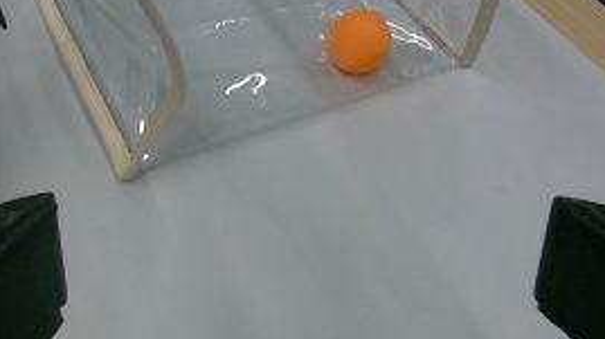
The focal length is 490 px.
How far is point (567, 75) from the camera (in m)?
0.341
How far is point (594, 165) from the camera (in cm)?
29.8
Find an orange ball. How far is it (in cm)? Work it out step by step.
Pixel: (358, 41)
Edge pixels: (359, 10), (359, 72)
Span in the image = 72 - 10 = 62 px
Actual span ≈ 3.9 cm
Depth = focal length * actual span / span in the image = 490 * 3.9 / 62 = 30.8 cm
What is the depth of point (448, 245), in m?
0.260
